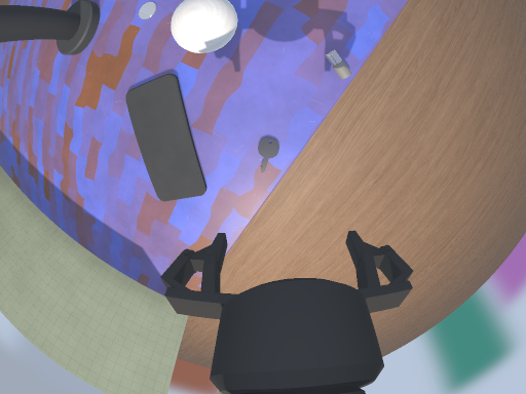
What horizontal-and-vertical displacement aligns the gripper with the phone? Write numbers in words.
Left: fourteen centimetres and up: four centimetres.
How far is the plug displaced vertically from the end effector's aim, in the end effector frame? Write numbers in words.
Up: thirteen centimetres.
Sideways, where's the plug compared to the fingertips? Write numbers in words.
Right: six centimetres.
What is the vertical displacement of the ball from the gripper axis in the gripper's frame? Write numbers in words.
Up: sixteen centimetres.
